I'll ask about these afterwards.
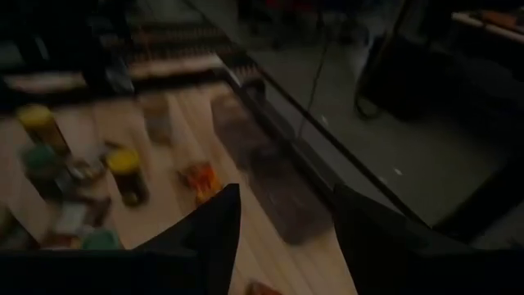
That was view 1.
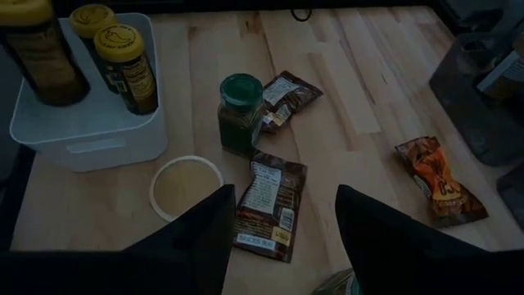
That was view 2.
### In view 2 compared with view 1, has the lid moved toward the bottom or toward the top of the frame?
toward the top

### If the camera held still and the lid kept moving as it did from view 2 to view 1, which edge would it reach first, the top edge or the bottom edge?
the bottom edge

